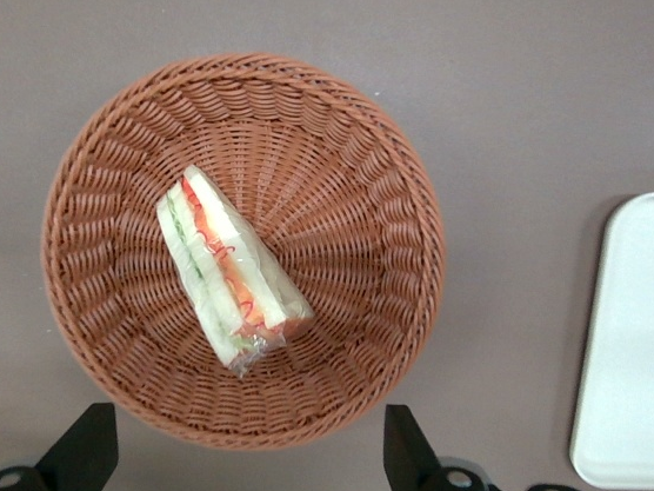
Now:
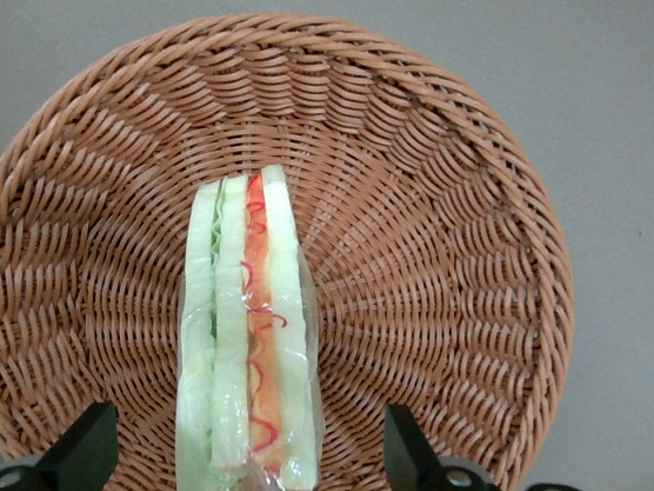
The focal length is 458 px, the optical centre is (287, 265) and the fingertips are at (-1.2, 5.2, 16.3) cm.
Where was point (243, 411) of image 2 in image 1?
[232, 304]
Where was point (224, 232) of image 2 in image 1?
[181, 221]
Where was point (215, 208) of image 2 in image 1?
[171, 211]
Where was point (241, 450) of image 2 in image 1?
[238, 321]
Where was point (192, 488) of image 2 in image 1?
[224, 352]
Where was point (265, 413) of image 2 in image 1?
[243, 298]
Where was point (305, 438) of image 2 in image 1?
[266, 297]
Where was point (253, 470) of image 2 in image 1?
[249, 327]
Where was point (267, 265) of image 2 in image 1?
[210, 224]
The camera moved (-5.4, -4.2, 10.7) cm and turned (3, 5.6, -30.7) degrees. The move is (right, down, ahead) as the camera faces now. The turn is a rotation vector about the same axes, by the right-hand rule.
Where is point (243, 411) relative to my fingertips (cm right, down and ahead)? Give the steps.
In image 1: (232, 304)
Lens distortion: small
Corrected for the turn = (232, 304) rotated by (-3, -5.6, 30.7) degrees = (169, 282)
Parallax in y = 282 − 411 = -129 px
Pixels from centre = 282 − 265 = 17 px
Depth = (focal length × move down − pixels from centre × move ahead) / parallax = (458 × (-4.2) − 17 × 10.7) / (-129) = (-1923.6 − 181.9) / (-129) = -2105.5 / (-129) = 16.3 cm
Right of the camera = (x − centre x) × depth / focal length = (243 − 287) × 16.3 / 458 = -1.6 cm
Down from the camera = (y − centre y) × depth / focal length = (411 − 265) × 16.3 / 458 = 5.2 cm
Offset = (right, down, depth) − fingertips = (-1.6, 5.2, 16.3) − (-1.2, 5.2, 16.3) = (-0.4, 0.0, 0.0) cm
Would closing now pinch that exact spot? yes
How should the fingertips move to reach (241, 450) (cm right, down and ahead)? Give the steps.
In image 1: (238, 321)
Lens distortion: small
Corrected for the turn = (238, 321) rotated by (-3, -5.6, 30.7) degrees = (165, 300)
Parallax in y = 300 − 450 = -150 px
Pixels from centre = 300 − 265 = 35 px
Depth = (focal length × move down − pixels from centre × move ahead) / parallax = (458 × (-4.2) − 35 × 10.7) / (-150) = (-1923.6 − 374.5) / (-150) = -2298.1 / (-150) = 15.3 cm
Right of the camera = (x − centre x) × depth / focal length = (241 − 287) × 15.3 / 458 = -1.5 cm
Down from the camera = (y − centre y) × depth / focal length = (450 − 265) × 15.3 / 458 = 6.2 cm
Offset = (right, down, depth) − fingertips = (-1.5, 6.2, 15.3) − (-1.2, 5.2, 16.3) = (-0.3, 1.0, -1.0) cm
Would closing now pinch that exact spot? yes
